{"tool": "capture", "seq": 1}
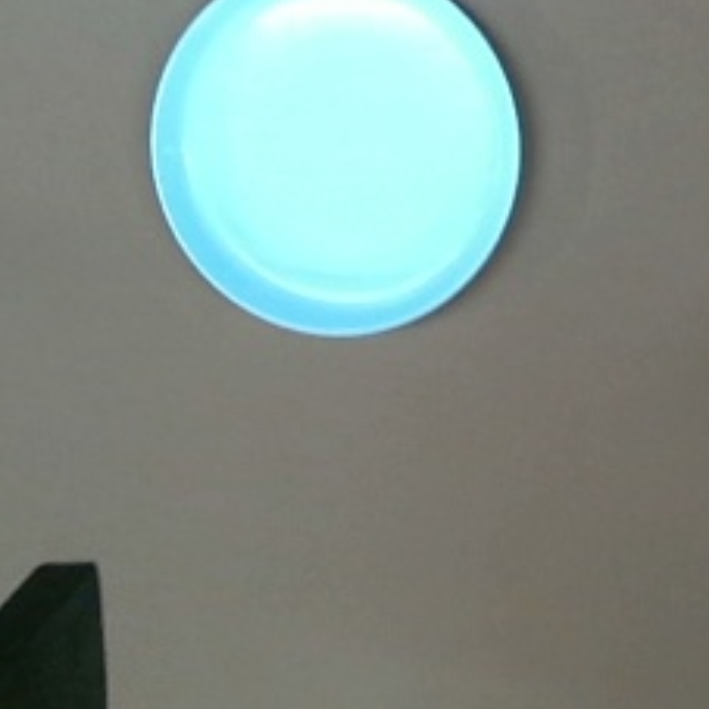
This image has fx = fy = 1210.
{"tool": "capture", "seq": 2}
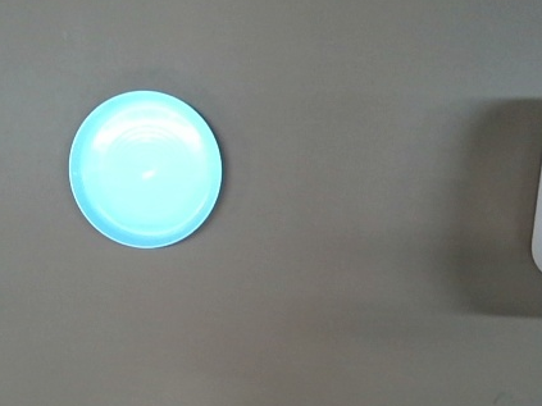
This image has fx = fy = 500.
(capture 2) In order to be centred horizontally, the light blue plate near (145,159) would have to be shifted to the right.
